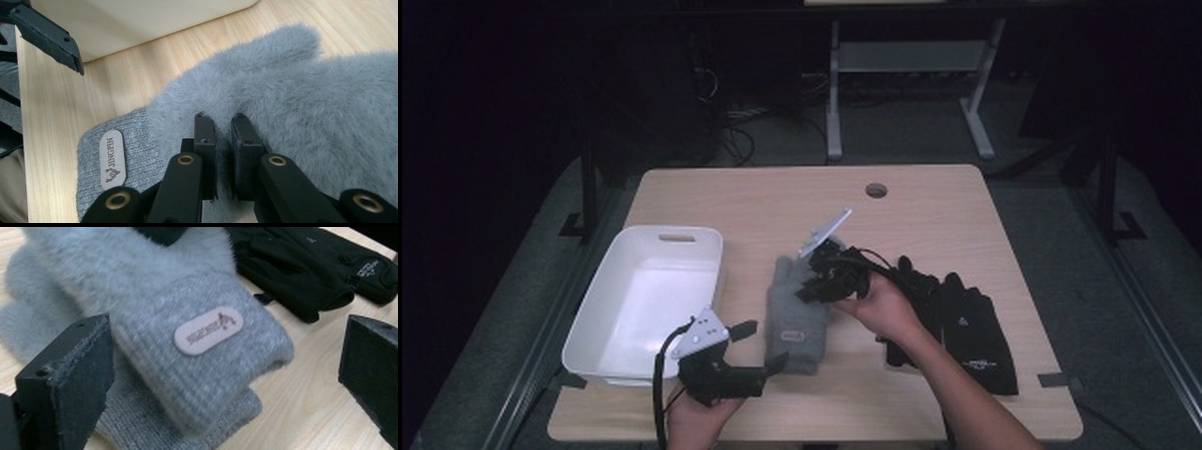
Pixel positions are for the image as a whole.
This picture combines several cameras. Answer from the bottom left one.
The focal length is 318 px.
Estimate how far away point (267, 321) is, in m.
0.152
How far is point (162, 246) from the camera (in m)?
0.164
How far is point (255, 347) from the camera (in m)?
0.142
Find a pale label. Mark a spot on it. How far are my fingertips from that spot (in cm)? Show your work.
Where the fingertips would meet: pixel (227, 334), depth ≈ 11.4 cm
Pale label: pixel (207, 331), depth ≈ 14.2 cm
Forward = object depth - fingertip depth = 14.2 - 11.4 = 2.8 cm
Right of the fingertips ≈ -0.6 cm
Down from the fingertips ≈ 0.1 cm
Distance = sqrt(forward^2 + right^2 + down^2) = sqrt(2.8^2 + (-0.6)^2 + 0.1^2) = 2.9 cm
